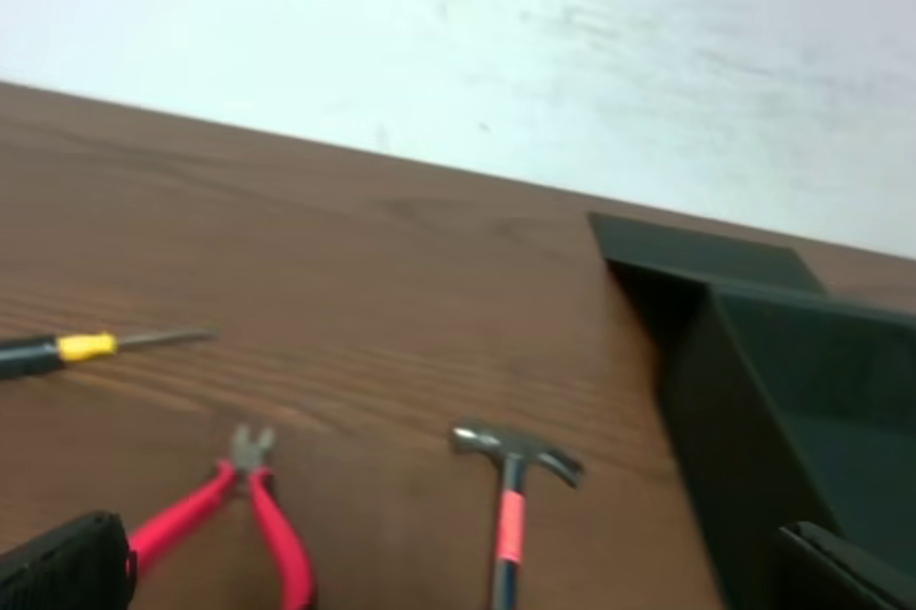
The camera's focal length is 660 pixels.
- If this photo were rotated 90 degrees counterclockwise, would the pliers at [172, 524] end up nearer the bottom or top?
- bottom
- If the hammer at [516, 449] and the pliers at [172, 524] are sorted by x with reverse=False, which ends up last, the hammer at [516, 449] or the pliers at [172, 524]?
- the hammer
